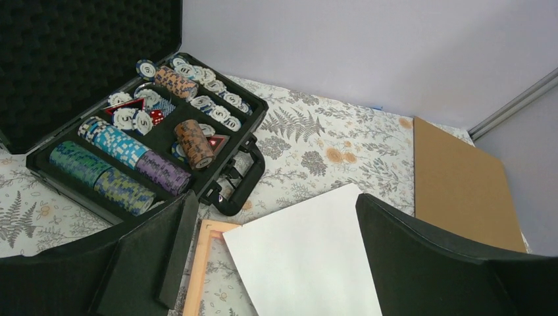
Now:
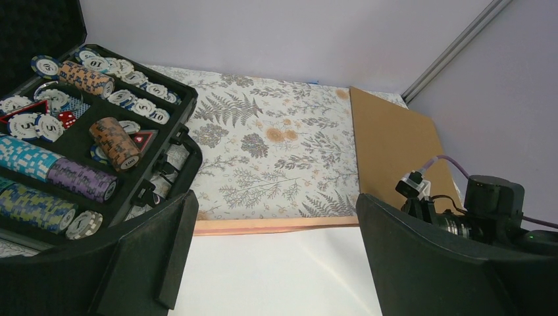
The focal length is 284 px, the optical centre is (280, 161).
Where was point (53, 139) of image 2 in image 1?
[144, 133]
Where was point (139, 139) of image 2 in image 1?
[213, 142]
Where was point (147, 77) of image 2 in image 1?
[225, 86]
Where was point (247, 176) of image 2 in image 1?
[304, 192]
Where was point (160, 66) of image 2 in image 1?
[236, 77]
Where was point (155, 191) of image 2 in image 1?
[221, 192]
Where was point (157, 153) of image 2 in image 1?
[227, 158]
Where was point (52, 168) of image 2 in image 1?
[142, 158]
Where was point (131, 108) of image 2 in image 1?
[209, 113]
